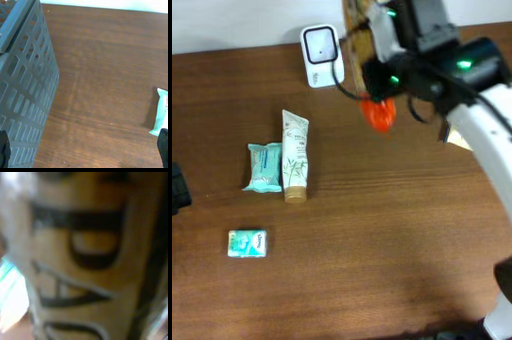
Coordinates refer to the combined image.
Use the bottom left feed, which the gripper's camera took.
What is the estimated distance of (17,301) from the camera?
0.360m

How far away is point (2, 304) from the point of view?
382 millimetres

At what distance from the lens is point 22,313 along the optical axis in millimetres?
370

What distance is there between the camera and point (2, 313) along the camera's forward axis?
1.271 ft

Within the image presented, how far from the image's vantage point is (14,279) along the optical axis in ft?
1.283

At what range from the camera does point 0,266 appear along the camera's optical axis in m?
0.399

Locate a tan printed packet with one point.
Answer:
[92,256]

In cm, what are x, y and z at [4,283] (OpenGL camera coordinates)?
(-20.1, -7.0, -38.4)

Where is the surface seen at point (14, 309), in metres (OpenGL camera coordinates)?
(-0.164, -0.127, -0.359)

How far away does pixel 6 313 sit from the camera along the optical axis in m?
0.378

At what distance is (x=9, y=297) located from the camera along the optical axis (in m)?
0.373
